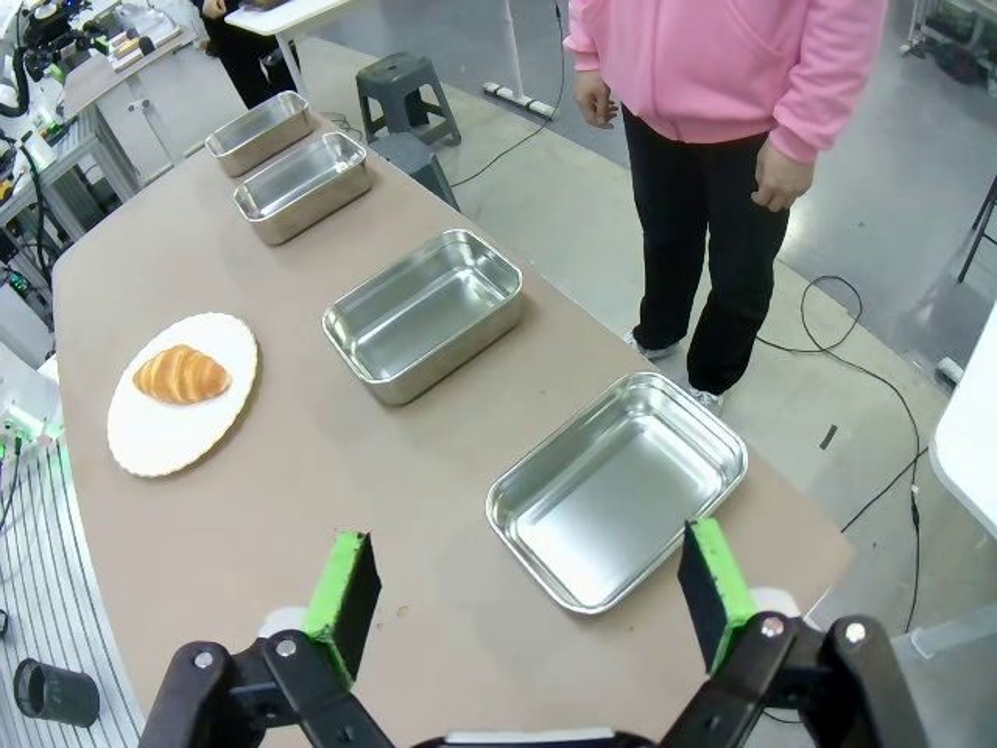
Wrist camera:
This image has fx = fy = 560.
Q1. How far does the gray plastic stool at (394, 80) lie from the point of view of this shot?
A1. 74.9 in.

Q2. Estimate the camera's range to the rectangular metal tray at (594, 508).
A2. 17.7 in.

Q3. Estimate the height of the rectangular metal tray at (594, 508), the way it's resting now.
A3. 1.9 in.

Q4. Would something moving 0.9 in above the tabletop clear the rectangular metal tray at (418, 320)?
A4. No.

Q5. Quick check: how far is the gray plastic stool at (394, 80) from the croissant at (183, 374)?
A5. 69.7 in.

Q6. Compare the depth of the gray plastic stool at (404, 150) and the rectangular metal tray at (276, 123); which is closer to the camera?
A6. The rectangular metal tray.

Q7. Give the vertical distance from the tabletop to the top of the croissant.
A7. 1.6 in.

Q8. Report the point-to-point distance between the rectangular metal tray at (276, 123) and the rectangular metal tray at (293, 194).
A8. 6.5 in.

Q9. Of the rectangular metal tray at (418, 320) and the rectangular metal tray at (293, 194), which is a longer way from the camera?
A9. The rectangular metal tray at (293, 194).

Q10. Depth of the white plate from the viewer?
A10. 21.9 in.

